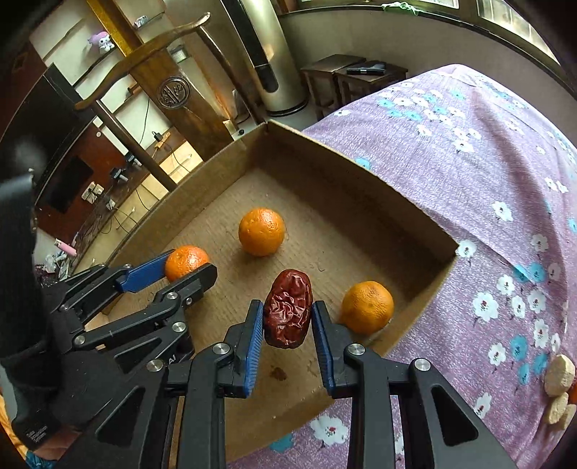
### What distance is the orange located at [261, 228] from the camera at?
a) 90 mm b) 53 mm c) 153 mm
c

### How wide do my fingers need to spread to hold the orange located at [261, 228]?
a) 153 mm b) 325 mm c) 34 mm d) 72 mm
c

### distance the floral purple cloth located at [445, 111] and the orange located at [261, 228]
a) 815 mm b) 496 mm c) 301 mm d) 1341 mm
c

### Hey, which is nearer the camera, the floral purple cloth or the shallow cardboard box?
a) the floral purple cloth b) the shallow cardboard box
b

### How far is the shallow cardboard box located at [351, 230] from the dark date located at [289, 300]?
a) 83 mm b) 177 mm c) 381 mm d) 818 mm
a

